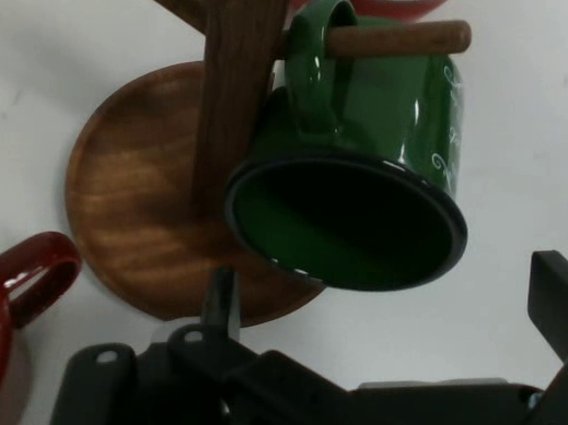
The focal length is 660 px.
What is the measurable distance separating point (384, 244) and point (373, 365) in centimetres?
7.0

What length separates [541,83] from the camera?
1.243 ft

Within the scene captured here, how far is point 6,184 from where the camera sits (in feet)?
0.973

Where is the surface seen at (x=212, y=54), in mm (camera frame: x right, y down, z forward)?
(-21, -48, 197)

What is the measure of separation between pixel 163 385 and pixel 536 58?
33.0cm

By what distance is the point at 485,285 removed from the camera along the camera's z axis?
32.7cm

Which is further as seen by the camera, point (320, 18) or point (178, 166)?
point (178, 166)

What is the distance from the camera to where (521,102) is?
14.62 inches

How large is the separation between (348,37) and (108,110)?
14.9 centimetres

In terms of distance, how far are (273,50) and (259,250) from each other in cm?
8.6

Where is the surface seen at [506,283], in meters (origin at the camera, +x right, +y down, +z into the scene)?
(0.109, 0.035, 0.329)

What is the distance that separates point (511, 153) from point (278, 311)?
159 mm

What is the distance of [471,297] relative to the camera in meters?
0.323

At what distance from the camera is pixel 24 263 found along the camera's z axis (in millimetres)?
235

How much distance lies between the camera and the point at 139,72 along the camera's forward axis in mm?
329

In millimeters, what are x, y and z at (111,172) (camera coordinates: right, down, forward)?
(-79, -19, 301)

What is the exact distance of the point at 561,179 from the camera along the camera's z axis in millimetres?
358

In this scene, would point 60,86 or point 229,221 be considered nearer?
point 229,221

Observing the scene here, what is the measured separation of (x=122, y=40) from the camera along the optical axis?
333mm

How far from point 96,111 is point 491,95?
212 millimetres

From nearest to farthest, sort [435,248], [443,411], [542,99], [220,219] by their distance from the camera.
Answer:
[443,411] < [435,248] < [220,219] < [542,99]

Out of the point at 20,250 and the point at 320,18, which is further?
the point at 20,250

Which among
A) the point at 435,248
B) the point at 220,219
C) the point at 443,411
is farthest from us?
the point at 220,219
